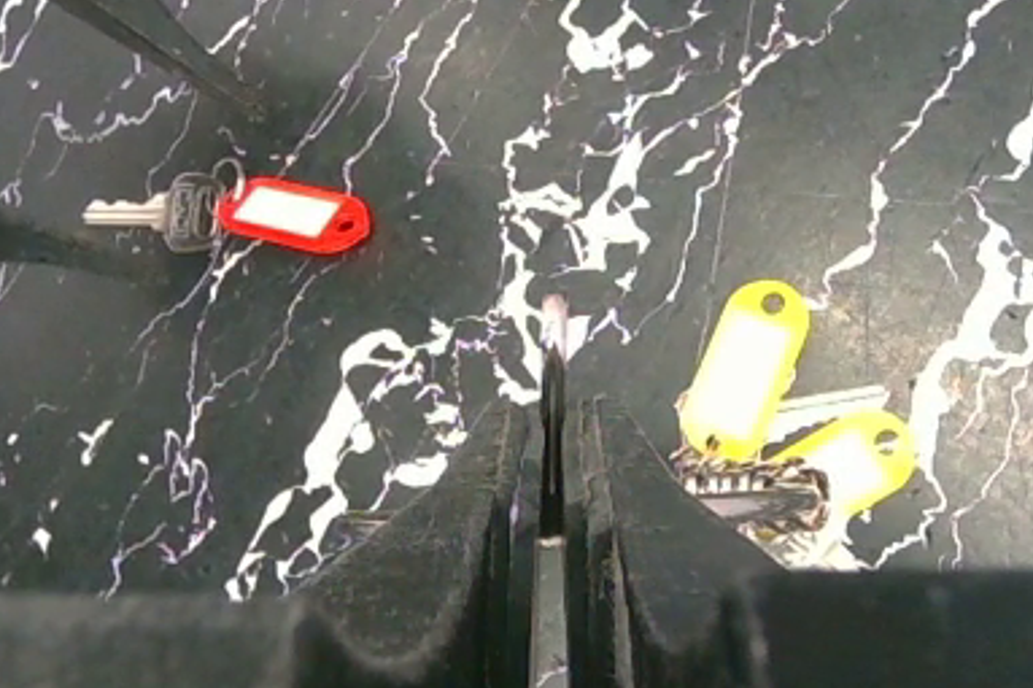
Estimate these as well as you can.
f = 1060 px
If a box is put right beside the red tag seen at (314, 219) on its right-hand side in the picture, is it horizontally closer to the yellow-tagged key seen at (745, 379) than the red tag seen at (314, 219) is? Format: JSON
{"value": "yes"}

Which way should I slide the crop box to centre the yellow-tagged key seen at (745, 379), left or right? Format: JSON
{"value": "right"}

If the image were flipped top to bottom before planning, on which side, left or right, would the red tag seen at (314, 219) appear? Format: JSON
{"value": "left"}

